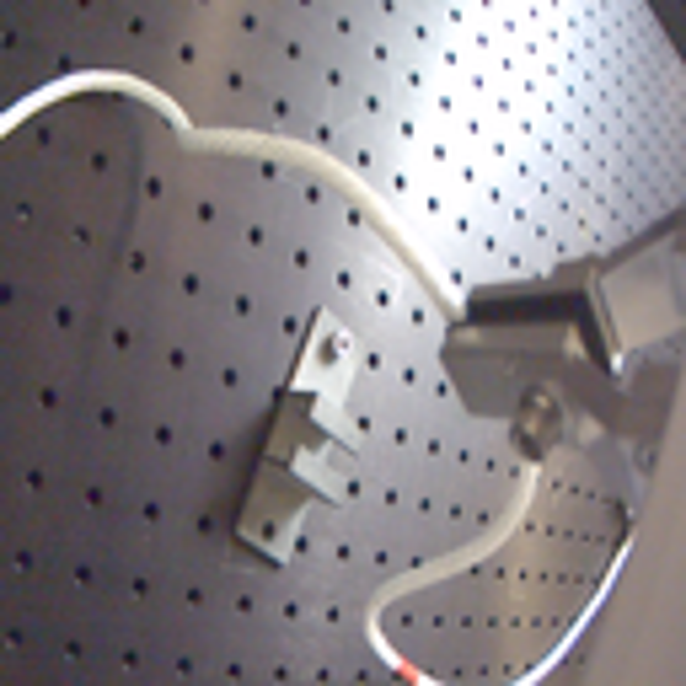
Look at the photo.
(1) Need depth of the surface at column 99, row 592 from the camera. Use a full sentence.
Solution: In this image, the depth of the surface at column 99, row 592 is roughly 20.8 cm.
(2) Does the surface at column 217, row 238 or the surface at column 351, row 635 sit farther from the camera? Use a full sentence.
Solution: Comparing how far the surface at column 217, row 238 and the surface at column 351, row 635 are from the camera, the farther is the surface at column 351, row 635.
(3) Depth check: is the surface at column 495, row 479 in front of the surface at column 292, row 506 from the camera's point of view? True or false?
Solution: false
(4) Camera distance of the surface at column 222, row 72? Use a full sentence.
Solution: From the lens, the surface at column 222, row 72 is about 24.2 cm away.
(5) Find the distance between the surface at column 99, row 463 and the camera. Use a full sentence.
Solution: The surface at column 99, row 463 sits 21.0 cm from the camera.
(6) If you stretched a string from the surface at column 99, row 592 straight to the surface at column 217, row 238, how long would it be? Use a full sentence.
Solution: The estimated distance from the surface at column 217, row 238 to the surface at column 99, row 592 is 12.5 cm.
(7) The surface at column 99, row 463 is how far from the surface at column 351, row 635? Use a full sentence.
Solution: The distance separating the surface at column 351, row 635 and the surface at column 99, row 463 is roughly 14.5 cm.
